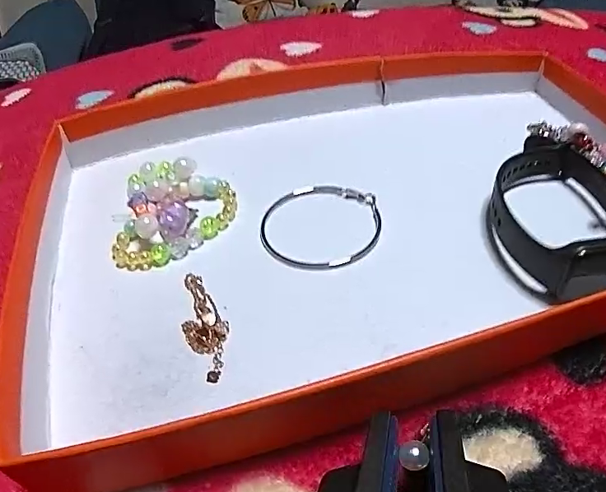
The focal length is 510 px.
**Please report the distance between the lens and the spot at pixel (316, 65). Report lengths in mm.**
268 millimetres

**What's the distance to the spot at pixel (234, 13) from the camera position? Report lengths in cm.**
145.2 centimetres

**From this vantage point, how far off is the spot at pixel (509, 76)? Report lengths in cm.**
29.5 centimetres

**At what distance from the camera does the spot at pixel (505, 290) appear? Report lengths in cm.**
17.7 centimetres

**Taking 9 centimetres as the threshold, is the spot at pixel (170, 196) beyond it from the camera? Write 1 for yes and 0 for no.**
1

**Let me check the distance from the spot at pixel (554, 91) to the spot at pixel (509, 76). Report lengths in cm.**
3.1 centimetres

